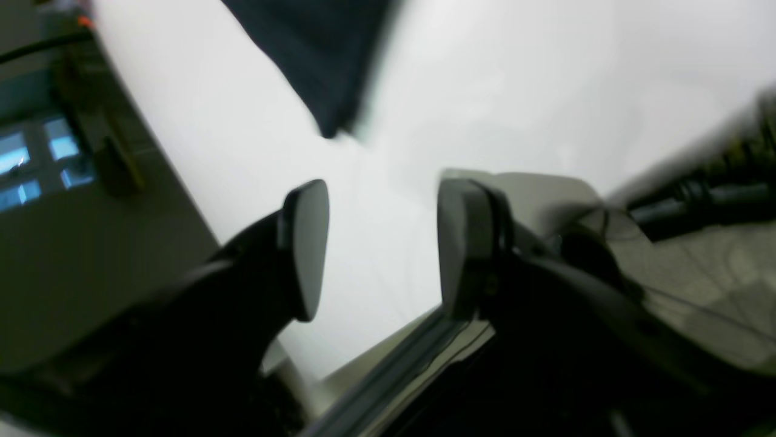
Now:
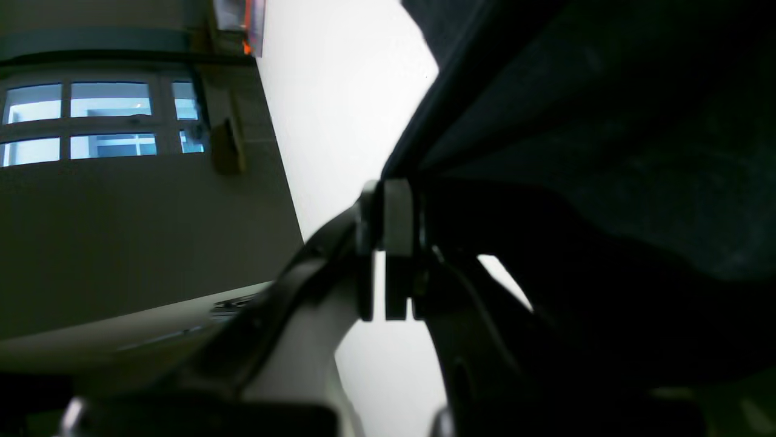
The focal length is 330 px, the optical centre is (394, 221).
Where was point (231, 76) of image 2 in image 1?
[102, 96]
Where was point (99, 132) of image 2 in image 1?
out of view
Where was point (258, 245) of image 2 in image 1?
[179, 256]
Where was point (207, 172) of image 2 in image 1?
[101, 198]
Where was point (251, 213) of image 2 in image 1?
[163, 227]
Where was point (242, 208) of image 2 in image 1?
[151, 224]
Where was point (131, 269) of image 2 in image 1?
[41, 316]
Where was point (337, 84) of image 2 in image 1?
out of view
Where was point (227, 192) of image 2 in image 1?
[129, 212]
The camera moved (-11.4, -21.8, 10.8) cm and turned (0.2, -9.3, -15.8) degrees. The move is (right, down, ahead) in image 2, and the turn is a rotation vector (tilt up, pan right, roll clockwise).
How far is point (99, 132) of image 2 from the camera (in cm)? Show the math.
Same point in image 1: out of view, so can't triangulate
Depth ≈ 208.6 cm
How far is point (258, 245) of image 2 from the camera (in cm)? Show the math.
Same point in image 1: (179, 256)
Lens distortion: small
With the camera's turn undone = (179, 256) rotated by (-0.2, 9.3, 15.8) degrees = (247, 206)
Shift in y = 206 − 245 = -39 px
Pixels from centre = 206 − 221 = -15 px
Depth = (focal length × move down − pixels from centre × move ahead) / shift = (330 × (-21.8) − (-15) × 10.8) / (-39) = (-7194 − (-162)) / (-39) = -7032 / (-39) = 180.3 cm
